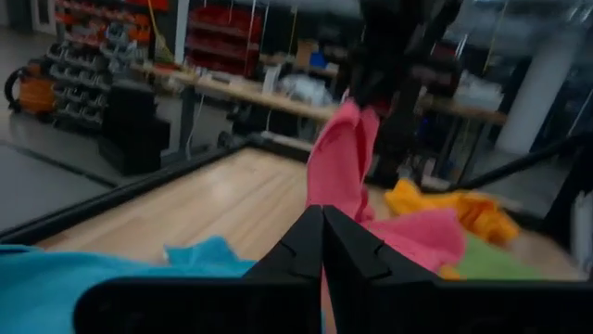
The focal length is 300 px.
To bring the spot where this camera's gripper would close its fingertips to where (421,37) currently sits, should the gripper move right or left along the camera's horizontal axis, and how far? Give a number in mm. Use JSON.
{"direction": "right", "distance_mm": 134}

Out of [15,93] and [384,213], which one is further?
[15,93]

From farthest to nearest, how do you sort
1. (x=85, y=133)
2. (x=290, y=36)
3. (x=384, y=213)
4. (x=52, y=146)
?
(x=290, y=36)
(x=85, y=133)
(x=52, y=146)
(x=384, y=213)

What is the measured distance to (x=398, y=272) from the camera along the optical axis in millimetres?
60

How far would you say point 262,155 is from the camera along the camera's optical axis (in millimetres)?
763

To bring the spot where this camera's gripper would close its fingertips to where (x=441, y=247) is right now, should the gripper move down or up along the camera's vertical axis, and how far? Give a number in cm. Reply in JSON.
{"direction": "down", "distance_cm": 6.9}

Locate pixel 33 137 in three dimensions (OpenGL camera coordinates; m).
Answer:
(-2.297, 0.279, -2.574)

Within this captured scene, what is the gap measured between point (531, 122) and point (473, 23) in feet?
4.473

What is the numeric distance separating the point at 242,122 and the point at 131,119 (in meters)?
0.905

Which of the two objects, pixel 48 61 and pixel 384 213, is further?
pixel 48 61

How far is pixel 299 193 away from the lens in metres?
0.594

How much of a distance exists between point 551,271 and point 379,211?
296 mm

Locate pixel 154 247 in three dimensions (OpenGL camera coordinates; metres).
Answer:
(-0.175, -0.094, -0.363)

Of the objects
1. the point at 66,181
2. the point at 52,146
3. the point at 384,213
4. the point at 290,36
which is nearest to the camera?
the point at 384,213

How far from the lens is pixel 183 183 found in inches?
21.19

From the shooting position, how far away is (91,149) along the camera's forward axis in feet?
8.455

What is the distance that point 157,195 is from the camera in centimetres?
48.1

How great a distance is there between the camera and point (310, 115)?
1.972m

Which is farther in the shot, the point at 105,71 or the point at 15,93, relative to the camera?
the point at 15,93

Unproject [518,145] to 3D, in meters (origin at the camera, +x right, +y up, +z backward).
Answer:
(2.729, 0.307, -3.688)

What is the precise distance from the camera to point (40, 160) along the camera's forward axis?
2.239 m

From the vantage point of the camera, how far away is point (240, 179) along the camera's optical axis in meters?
0.603

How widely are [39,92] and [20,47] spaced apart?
1.974 m

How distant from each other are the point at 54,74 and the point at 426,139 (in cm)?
351.2

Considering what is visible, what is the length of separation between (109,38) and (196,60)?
2.542 meters

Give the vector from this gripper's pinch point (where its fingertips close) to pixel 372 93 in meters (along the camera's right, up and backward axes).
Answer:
(0.077, 0.109, -0.241)

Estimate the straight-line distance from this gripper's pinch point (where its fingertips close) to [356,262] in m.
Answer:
0.043
